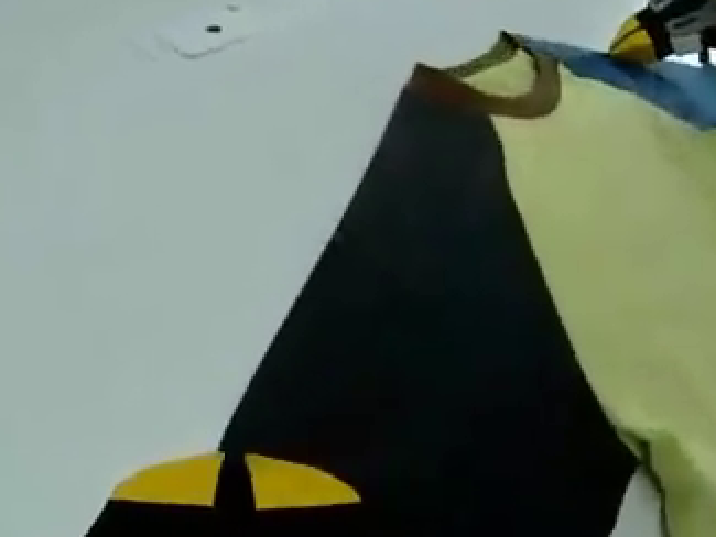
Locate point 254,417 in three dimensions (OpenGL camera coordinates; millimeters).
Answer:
(-28, -43, -126)

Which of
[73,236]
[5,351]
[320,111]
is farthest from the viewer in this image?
[320,111]

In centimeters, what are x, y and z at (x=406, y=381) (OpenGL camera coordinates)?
(1.6, -3.5, -14.3)

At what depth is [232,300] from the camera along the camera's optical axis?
0.152 m

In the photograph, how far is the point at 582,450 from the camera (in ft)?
0.464

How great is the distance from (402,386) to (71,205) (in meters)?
0.143

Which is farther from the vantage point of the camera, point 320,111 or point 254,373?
point 320,111

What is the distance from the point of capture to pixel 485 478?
0.432 ft

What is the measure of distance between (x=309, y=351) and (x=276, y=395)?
17 millimetres

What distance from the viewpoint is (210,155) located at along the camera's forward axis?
191 millimetres

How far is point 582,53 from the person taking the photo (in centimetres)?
33.6

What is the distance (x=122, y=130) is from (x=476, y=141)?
0.565 feet

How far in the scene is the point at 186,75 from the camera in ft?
0.735

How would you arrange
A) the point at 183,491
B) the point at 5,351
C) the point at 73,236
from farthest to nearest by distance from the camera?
1. the point at 73,236
2. the point at 5,351
3. the point at 183,491

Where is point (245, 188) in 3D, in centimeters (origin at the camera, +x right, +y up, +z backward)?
(-4.5, 3.3, -18.3)

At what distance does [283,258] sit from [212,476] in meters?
0.090

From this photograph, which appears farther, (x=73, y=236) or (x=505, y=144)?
(x=505, y=144)

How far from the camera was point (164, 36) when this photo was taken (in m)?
0.249

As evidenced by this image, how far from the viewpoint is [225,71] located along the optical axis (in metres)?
0.232

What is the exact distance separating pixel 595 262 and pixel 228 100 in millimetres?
191

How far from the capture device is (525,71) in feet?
0.937

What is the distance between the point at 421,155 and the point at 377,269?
7.0cm

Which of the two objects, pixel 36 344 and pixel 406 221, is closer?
pixel 36 344
